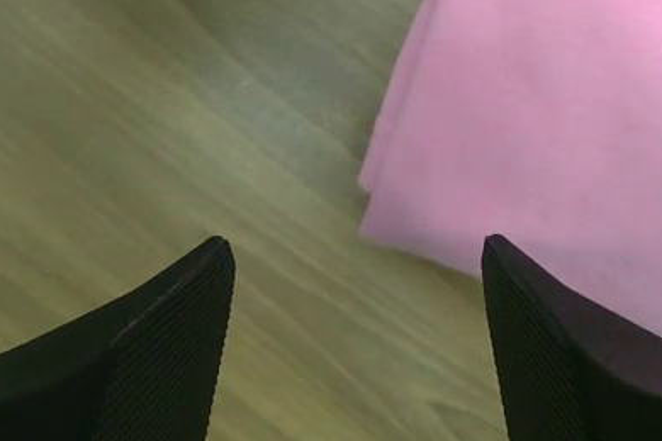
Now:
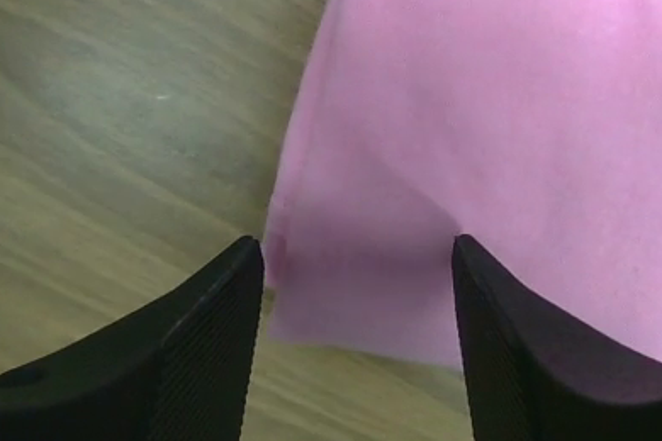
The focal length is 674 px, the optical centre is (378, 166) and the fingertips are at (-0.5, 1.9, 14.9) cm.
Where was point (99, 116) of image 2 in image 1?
[252, 44]
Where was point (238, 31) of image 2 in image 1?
out of view
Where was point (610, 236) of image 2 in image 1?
[660, 173]
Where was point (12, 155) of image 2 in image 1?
[182, 68]
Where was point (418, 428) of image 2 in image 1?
[479, 349]
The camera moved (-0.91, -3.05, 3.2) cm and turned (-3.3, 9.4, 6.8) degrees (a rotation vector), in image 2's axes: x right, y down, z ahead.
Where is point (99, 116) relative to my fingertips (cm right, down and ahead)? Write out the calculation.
Match in image 1: (252, 44)
Lens distortion: small
Without the rotation = (252, 44) rotated by (3.3, -9.4, -6.8) degrees = (114, 20)
Disparity in y = 20 - 116 = -96 px
Pixels from centre = 20 - 166 = -146 px
Depth = (focal length · move down - pixels from centre · move ahead) / disparity = (674 · (-3.05) - (-146) · 3.2) / (-96) = (-2055.7 - (-467.2)) / (-96) = -1588.5 / (-96) = 16.5 cm
Right of the camera = (x - centre x) · depth / focal length = (99 - 378) · 16.5 / 674 = -6.8 cm
Down from the camera = (y - centre y) · depth / focal length = (116 - 166) · 16.5 / 674 = -1.2 cm
Offset = (right, down, depth) - fingertips = (-6.8, -1.2, 16.5) - (-0.5, 1.9, 14.9) = (-6.3, -3.1, 1.6) cm
Would the fingertips close on that exact spot? no
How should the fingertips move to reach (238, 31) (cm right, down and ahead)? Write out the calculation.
Match in image 1: out of view, so can't triangulate
Depth ≈ 16.0 cm
Right of the camera = (x - centre x) · depth / focal length = (238 - 378) · 16.0 / 674 = -3.3 cm
Down from the camera = (y - centre y) · depth / focal length = (31 - 166) · 16.0 / 674 = -3.2 cm
Offset = (right, down, depth) - fingertips = (-3.3, -3.2, 16.0) - (-0.5, 1.9, 14.9) = (-2.8, -5.1, 1.1) cm
Would the fingertips close on that exact spot? no
